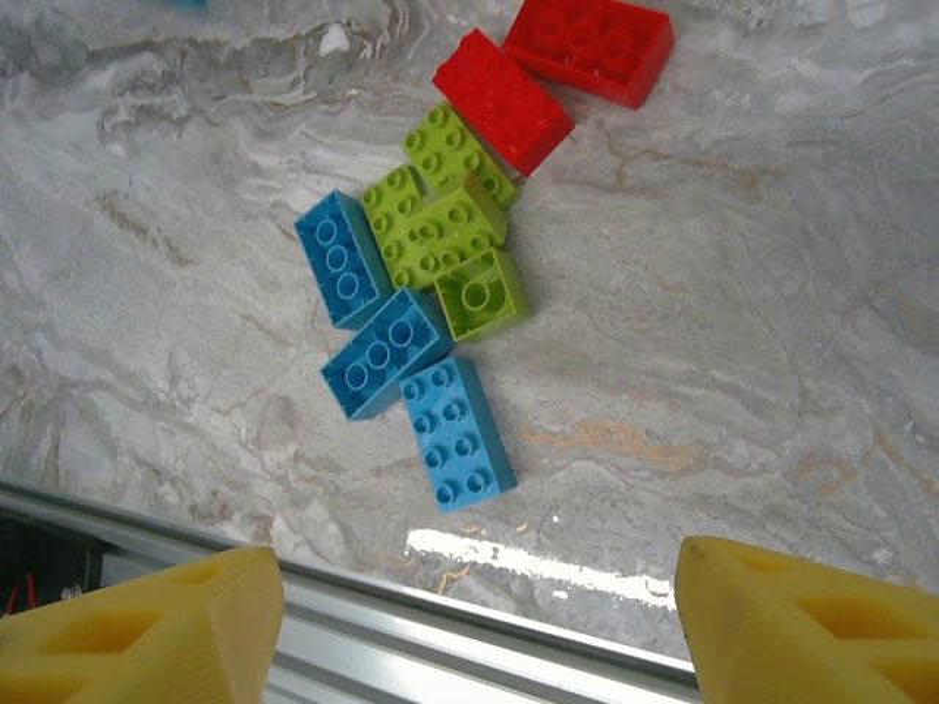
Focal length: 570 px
On which side, left or right, of the fingers is the aluminium rail seen at 440,647? Answer: left
would 200 mm of forward travel leave the gripper short of the aluminium rail seen at 440,647 Answer: no
From the camera's perspective on the wrist, up or down to point at the aluminium rail seen at 440,647? Answer: down
